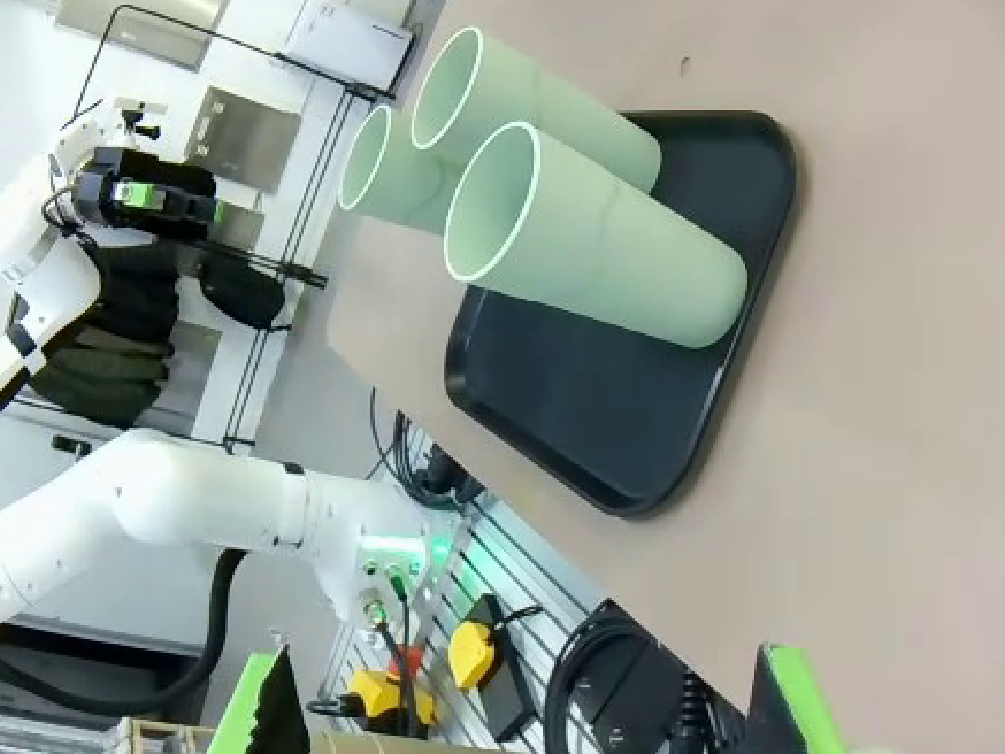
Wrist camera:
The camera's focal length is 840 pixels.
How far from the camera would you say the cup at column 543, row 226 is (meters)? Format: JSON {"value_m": 0.380}
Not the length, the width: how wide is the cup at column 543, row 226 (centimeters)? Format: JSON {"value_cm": 7.2}
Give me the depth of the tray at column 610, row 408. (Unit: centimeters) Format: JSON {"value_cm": 54.7}
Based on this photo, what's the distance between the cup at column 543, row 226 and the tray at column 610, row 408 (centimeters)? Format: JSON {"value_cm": 19.2}
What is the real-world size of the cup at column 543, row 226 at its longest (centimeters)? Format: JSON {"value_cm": 16.9}
